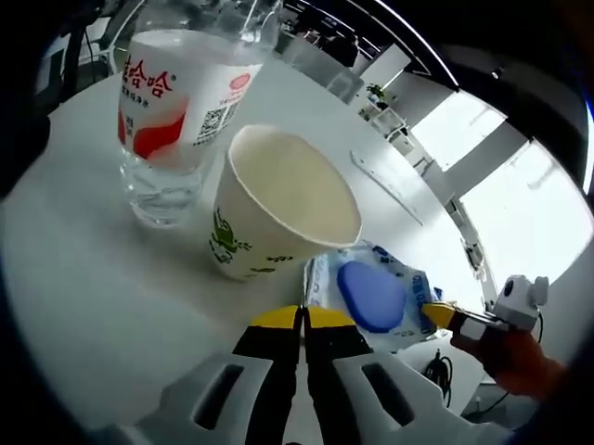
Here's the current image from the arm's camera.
please estimate depth for the point at (313, 242)
Measure in centimetres. Round it.
Answer:
I'd estimate 7 cm.
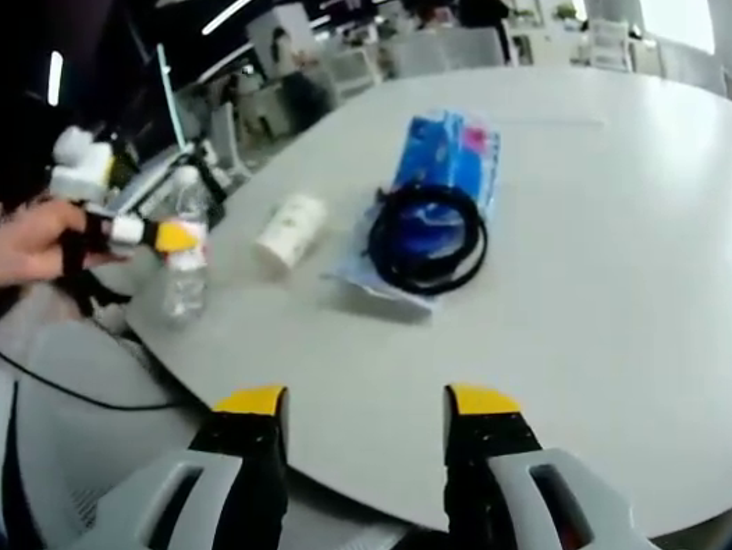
please estimate depth for the cup at (290, 229)
Measure in centimetres. Round it.
Answer:
I'd estimate 30 cm.
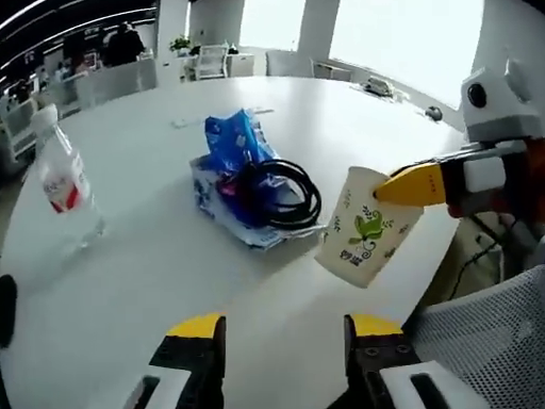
please estimate depth for the blue packet at (230, 167)
Measure in centimetres. Round it.
Answer:
I'd estimate 29 cm.
